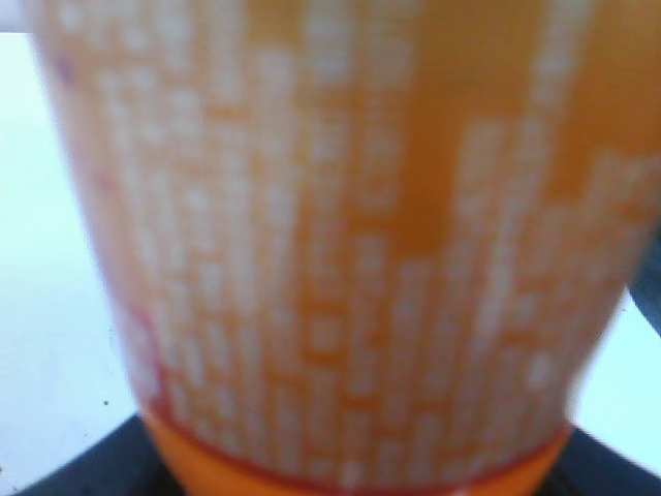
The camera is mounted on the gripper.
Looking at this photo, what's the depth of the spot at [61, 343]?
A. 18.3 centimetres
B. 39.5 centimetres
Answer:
A
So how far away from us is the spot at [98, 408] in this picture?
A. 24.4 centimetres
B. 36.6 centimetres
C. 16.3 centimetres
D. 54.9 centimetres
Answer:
C
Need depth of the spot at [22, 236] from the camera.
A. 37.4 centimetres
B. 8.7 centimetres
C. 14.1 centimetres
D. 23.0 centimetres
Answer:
D
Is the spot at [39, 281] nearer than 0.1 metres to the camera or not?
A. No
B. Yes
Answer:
A
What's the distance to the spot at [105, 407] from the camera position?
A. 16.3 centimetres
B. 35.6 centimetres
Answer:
A
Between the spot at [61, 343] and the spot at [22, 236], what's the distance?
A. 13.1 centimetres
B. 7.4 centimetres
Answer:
B
